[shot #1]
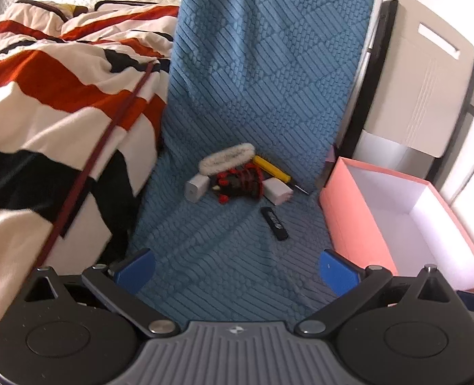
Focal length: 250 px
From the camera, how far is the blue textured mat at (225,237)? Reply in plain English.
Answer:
Around 45.5 cm.
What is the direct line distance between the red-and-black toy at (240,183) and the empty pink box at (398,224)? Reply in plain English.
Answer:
Approximately 44.7 cm.
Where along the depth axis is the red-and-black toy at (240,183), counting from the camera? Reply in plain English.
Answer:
52.6 cm.
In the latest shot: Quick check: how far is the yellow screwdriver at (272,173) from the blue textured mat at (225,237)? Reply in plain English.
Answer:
roughly 20.4 cm
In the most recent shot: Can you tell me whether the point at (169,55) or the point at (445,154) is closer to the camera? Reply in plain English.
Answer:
The point at (445,154).
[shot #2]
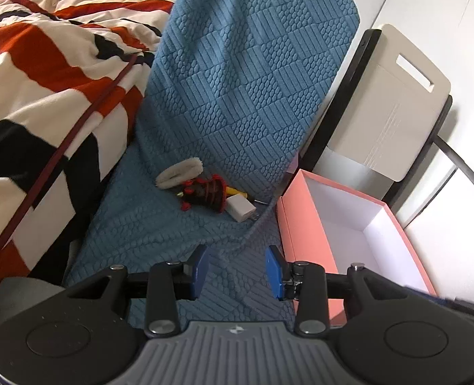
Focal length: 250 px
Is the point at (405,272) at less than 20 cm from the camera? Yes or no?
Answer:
no
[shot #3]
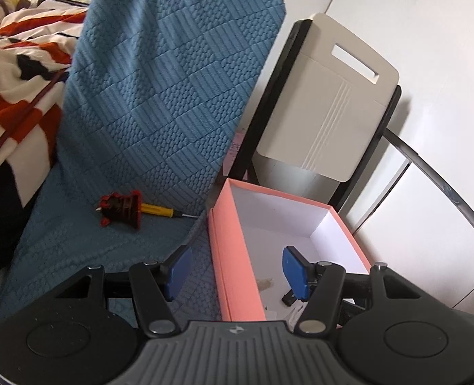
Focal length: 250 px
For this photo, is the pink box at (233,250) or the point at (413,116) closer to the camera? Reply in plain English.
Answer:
The pink box at (233,250) is closer.
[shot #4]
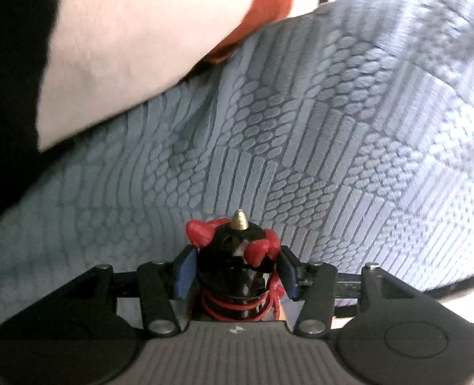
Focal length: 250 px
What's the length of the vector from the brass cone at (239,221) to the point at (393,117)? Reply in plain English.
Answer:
roughly 15.2 cm
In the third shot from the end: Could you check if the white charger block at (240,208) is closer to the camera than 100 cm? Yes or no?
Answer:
yes
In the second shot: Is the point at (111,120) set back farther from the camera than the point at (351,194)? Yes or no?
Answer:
no
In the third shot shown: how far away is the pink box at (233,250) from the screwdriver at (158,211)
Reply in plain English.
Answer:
It's about 21.3 cm.
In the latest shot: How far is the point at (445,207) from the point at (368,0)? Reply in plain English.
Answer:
roughly 21.2 cm
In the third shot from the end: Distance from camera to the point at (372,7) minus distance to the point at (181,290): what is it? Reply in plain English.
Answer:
94.3 cm farther.
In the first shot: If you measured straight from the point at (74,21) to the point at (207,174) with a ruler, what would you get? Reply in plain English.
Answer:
Estimated: 105.1 cm.
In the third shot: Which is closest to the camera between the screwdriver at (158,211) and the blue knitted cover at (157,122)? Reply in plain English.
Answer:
The blue knitted cover is nearer the lens.
